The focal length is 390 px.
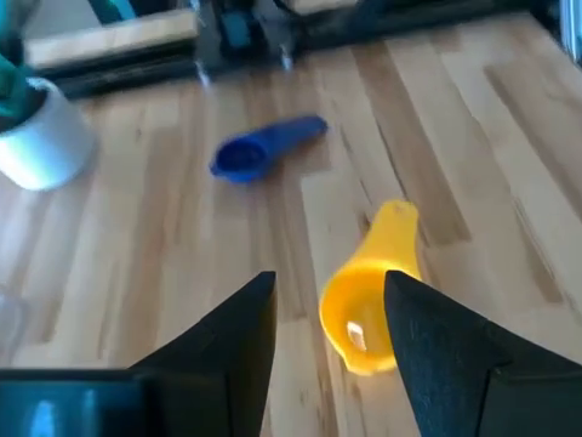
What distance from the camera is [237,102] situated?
476 mm

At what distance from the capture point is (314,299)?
31.1 centimetres

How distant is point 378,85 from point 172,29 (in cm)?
32.7

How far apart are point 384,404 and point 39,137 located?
1.312 ft

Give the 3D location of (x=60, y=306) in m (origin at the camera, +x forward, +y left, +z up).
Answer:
(0.344, 0.201, -0.077)

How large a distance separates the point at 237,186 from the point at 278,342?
0.547 feet

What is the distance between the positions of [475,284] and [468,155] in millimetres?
136

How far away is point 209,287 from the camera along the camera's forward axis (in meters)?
0.332

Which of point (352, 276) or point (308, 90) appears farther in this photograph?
point (308, 90)

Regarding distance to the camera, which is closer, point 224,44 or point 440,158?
point 440,158

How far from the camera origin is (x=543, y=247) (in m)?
0.305

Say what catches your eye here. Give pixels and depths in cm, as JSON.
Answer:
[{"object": "yellow cup", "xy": [367, 302], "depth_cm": 27.2}]

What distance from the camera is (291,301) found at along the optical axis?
1.026 ft

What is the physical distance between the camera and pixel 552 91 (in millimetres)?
406

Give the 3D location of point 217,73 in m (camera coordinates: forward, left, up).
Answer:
(0.502, 0.093, 0.184)

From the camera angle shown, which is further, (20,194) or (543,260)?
(20,194)

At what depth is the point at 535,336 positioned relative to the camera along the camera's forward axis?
0.267 meters

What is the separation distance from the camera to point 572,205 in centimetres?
32.2
